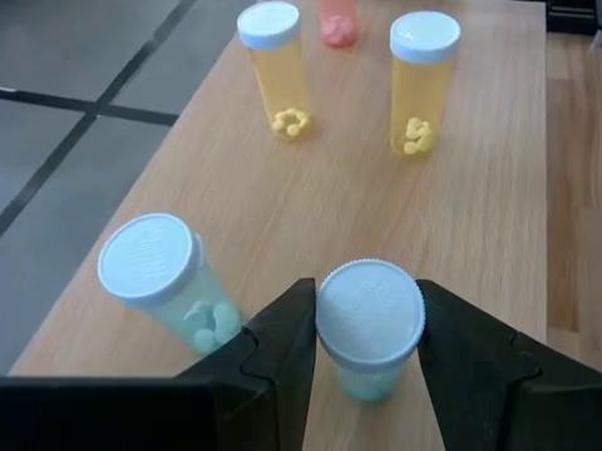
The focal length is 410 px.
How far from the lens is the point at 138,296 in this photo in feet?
0.35

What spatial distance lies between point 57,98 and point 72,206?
70.0 cm

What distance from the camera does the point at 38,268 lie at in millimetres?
1414

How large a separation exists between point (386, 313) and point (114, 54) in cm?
234.7

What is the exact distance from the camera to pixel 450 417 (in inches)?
3.11

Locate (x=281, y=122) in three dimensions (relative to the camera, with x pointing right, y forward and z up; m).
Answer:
(-0.009, 0.208, 0.052)

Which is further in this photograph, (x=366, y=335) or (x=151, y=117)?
(x=151, y=117)

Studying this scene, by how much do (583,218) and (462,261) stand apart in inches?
9.29

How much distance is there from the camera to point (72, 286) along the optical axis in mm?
183

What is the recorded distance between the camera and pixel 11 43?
224.4 centimetres

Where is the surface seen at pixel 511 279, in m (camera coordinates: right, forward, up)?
(0.084, 0.154, -0.022)

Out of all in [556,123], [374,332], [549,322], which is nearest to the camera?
[374,332]

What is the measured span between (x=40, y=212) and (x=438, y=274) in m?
1.72

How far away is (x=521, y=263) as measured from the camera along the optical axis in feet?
0.52

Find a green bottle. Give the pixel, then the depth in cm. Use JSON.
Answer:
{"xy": [369, 330], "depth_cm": 9.1}

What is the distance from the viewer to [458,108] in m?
0.21

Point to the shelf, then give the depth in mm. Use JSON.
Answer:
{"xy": [484, 202], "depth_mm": 176}

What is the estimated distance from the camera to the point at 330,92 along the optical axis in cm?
23.0

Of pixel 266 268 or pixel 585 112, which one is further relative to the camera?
pixel 585 112
